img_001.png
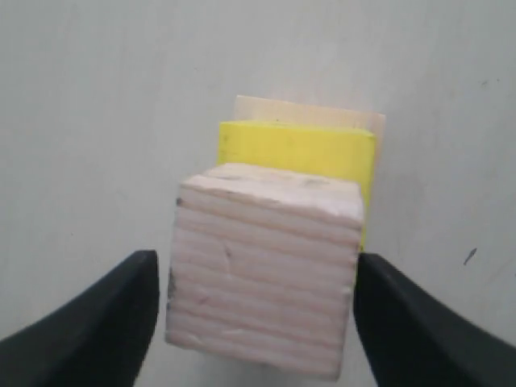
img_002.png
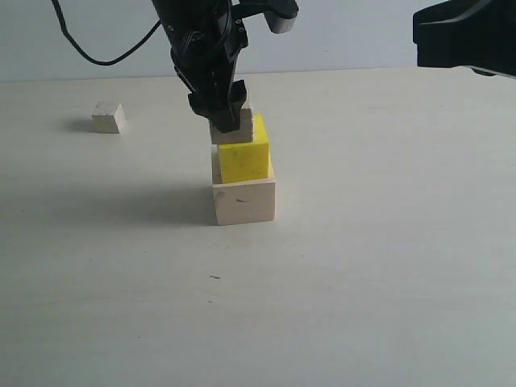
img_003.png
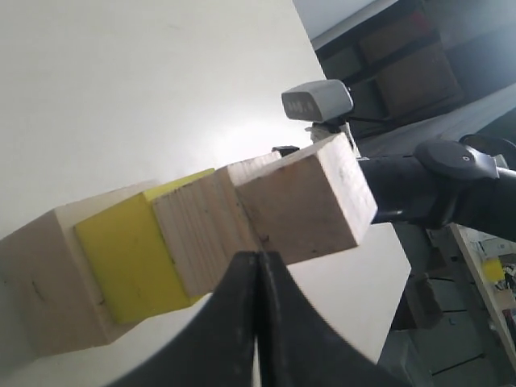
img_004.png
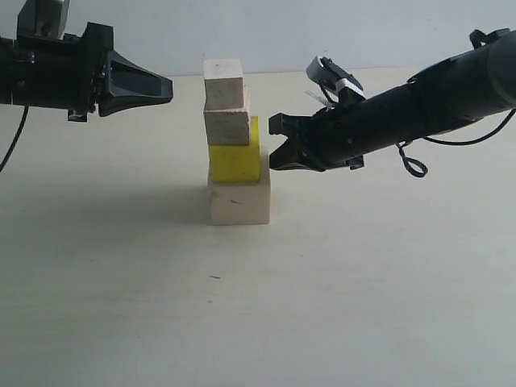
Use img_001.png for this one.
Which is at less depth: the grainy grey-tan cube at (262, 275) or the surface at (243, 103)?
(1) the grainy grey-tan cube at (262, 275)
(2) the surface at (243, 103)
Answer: (1)
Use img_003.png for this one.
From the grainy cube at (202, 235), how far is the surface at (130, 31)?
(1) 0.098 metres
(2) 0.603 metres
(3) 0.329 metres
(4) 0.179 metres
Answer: (3)
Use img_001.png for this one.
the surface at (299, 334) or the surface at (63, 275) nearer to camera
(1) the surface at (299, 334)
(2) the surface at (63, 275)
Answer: (1)
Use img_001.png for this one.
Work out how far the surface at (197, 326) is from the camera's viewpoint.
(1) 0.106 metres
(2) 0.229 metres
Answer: (1)
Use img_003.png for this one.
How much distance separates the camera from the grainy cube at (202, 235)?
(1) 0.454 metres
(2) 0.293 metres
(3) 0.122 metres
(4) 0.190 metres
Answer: (4)
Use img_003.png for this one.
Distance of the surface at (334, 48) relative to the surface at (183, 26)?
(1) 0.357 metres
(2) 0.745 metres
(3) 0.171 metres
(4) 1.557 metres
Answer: (4)
